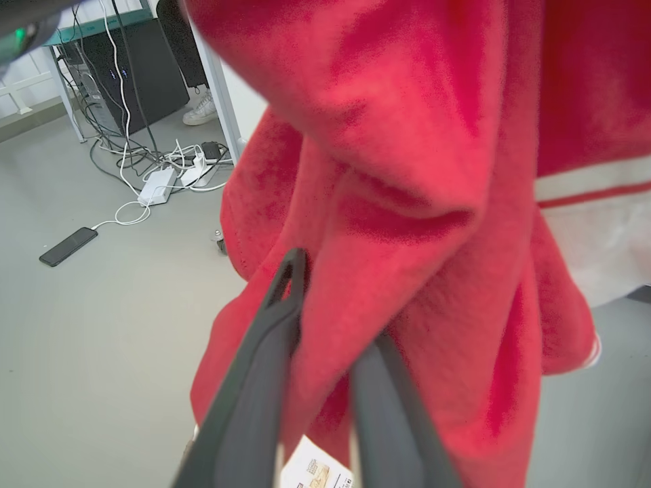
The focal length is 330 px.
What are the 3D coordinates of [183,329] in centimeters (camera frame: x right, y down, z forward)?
(-30.9, 18.5, 71.4)

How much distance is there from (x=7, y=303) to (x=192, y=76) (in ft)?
4.220

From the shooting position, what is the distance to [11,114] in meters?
2.033

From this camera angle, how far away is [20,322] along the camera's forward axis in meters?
0.789

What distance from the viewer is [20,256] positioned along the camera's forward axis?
0.997 m

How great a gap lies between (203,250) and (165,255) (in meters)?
0.111

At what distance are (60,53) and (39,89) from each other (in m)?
1.149

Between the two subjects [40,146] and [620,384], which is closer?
[620,384]

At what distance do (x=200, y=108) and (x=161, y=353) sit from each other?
1.483 m

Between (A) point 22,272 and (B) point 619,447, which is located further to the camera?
(A) point 22,272

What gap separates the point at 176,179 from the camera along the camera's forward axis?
4.052 feet

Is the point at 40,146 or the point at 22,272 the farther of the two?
the point at 40,146

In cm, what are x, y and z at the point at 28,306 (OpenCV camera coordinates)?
(-77.2, 16.2, 82.8)

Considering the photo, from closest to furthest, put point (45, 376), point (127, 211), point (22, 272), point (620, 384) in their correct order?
point (620, 384), point (45, 376), point (22, 272), point (127, 211)

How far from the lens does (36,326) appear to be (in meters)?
0.771

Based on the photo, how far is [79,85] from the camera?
145.0cm

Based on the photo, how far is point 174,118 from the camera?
1.829 metres

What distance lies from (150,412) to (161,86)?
1.739 m

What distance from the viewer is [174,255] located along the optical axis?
0.905m

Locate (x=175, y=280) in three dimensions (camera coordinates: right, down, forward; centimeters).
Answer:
(-37.7, 9.3, 82.9)

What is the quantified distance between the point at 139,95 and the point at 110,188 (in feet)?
2.176

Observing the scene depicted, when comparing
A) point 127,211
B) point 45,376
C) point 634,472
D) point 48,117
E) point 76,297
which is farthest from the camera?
point 48,117

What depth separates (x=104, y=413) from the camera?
1.937ft
